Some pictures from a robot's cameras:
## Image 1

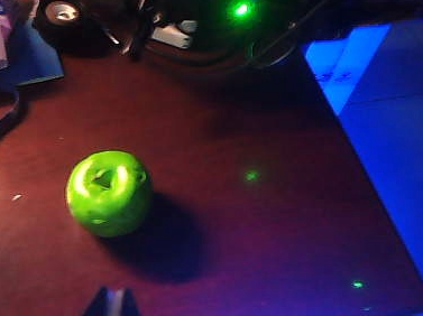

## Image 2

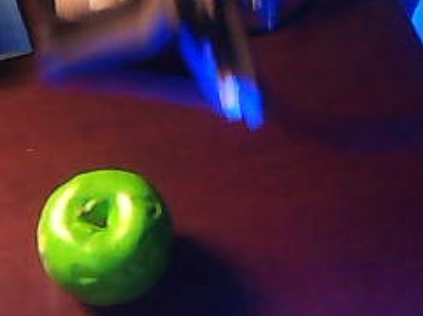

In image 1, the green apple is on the left.
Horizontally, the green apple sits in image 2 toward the left.
